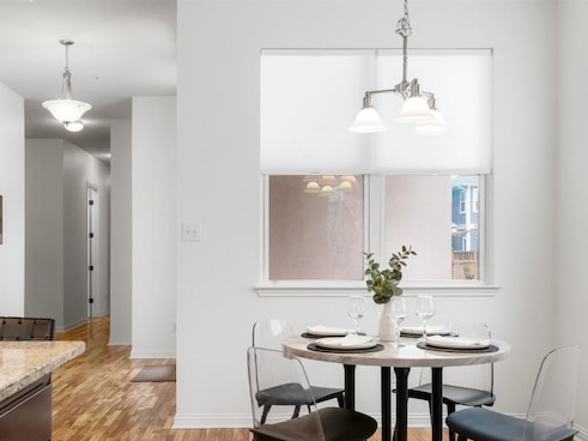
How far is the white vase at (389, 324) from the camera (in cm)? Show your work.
Endpoints: (388, 301), (388, 343)
Actual size ≈ 18.9 cm
Apparent size = 343 - 301 = 42 px
Focal length ≈ 580 px
Depth = focal length × actual size / apparent size = 580 × 18.9 / 42 = 261.0 cm
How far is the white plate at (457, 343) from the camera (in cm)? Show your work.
Endpoints: (425, 342), (491, 344)
Actual size ≈ 27.9 cm
Apparent size = √((491 - 425)² + (344 - 342)²) = 66 px
Depth = focal length × actual size / apparent size = 580 × 27.9 / 66 = 245.2 cm
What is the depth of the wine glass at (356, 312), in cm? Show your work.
Endpoints: (356, 295), (356, 333)
Actual size ≈ 17.6 cm
Apparent size = 333 - 295 = 38 px
Depth = focal length × actual size / apparent size = 580 × 17.6 / 38 = 268.6 cm
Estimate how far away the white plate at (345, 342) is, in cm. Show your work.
Endpoints: (314, 344), (376, 340)
Actual size ≈ 26.2 cm
Apparent size = √((376 - 314)² + (344 - 340)²) = 62 px
Depth = focal length × actual size / apparent size = 580 × 26.2 / 62 = 245.1 cm
